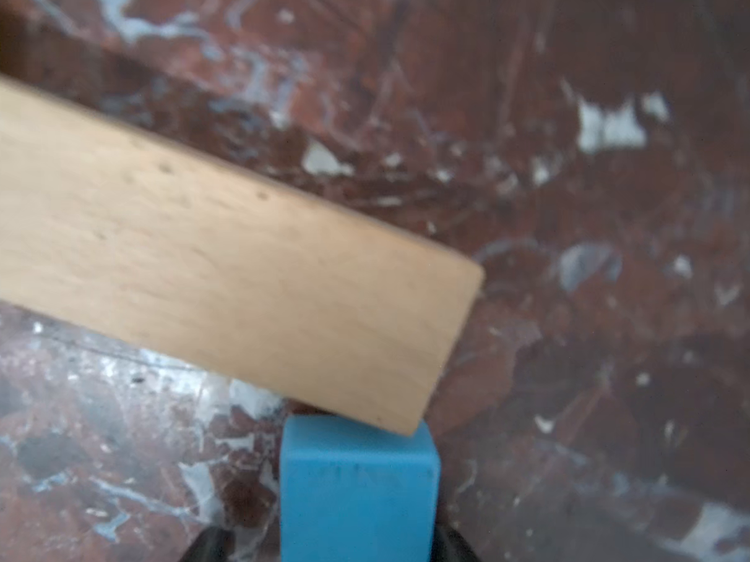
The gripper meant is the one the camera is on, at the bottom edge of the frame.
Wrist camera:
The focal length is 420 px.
(1) How close are the fingertips to the blue leg block at (358, 512), distance-wise?
Solution: 0.023 m.
